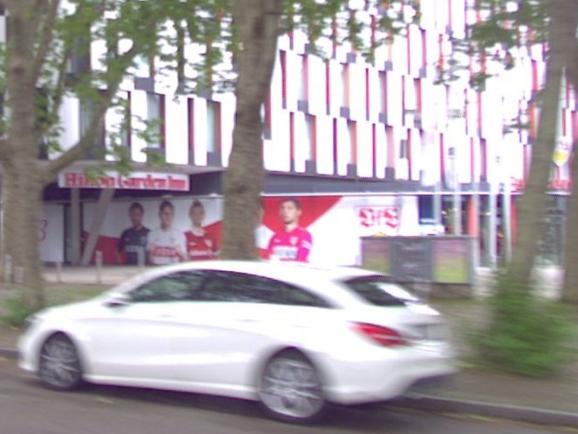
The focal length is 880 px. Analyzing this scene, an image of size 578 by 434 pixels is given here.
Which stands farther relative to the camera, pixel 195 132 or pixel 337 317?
pixel 195 132

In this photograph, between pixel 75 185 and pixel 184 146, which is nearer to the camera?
pixel 75 185

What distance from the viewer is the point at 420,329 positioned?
317 inches

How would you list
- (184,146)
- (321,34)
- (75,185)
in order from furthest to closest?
(184,146)
(75,185)
(321,34)

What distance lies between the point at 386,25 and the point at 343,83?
84.3ft

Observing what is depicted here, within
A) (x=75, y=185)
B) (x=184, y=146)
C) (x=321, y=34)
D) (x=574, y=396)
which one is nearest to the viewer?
(x=574, y=396)

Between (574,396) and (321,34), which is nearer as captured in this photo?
(574,396)

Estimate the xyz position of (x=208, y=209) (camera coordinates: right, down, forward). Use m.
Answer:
(-3.87, -0.35, 42.97)

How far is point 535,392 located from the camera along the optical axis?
32.2 feet

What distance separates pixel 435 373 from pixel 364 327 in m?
0.72

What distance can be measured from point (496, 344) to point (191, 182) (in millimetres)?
33430

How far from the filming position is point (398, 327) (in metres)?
7.74

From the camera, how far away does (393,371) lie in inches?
298

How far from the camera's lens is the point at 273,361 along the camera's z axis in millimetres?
7776

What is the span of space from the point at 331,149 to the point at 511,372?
38706mm

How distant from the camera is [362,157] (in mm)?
51343

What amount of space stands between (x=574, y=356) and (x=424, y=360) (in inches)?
124

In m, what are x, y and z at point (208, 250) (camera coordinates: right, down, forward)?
(-3.87, 1.57, 42.93)

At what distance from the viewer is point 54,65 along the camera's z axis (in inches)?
1053

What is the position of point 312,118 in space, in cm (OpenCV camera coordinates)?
(109, -504, 4810)

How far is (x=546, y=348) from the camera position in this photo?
10498 millimetres

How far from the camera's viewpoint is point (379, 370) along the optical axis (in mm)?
7533

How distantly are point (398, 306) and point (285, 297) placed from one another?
954mm
